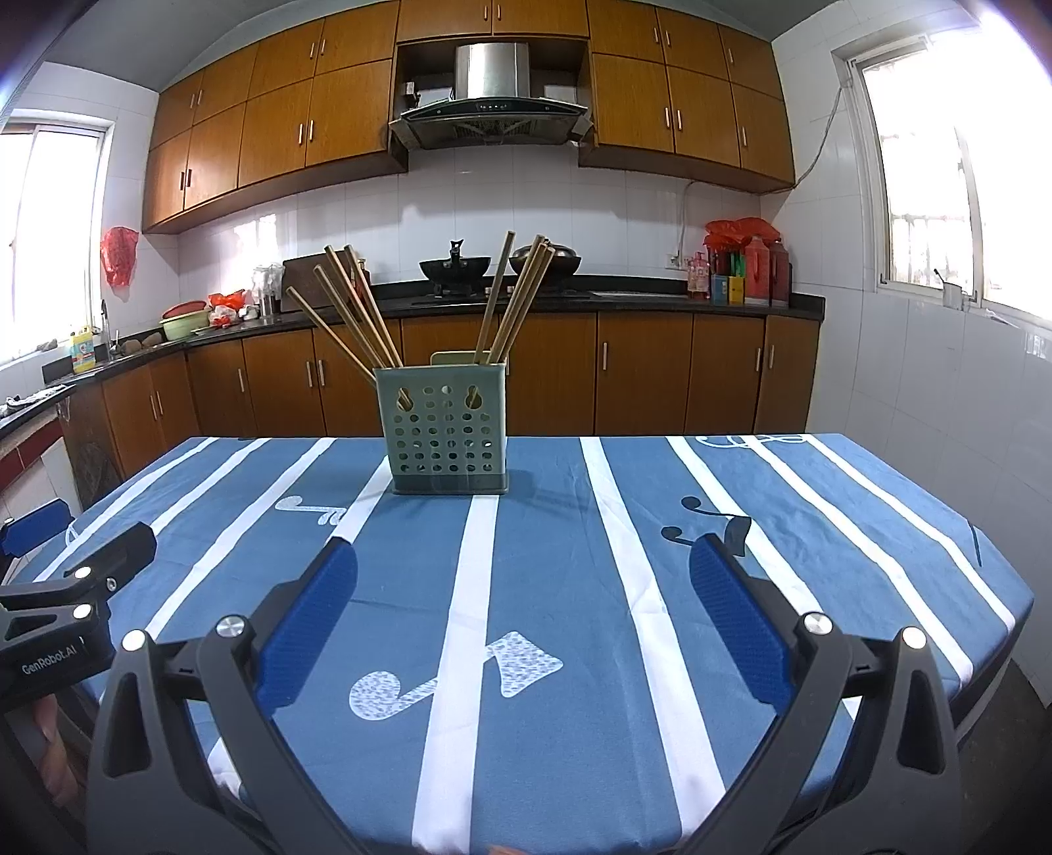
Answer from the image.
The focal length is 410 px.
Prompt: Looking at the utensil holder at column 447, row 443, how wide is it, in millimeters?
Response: 129 mm

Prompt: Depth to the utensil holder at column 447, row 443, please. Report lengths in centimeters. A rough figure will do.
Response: 41 cm

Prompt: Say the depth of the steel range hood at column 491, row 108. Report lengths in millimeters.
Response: 1281 mm

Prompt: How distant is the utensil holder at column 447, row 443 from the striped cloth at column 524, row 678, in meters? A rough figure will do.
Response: 0.25 m

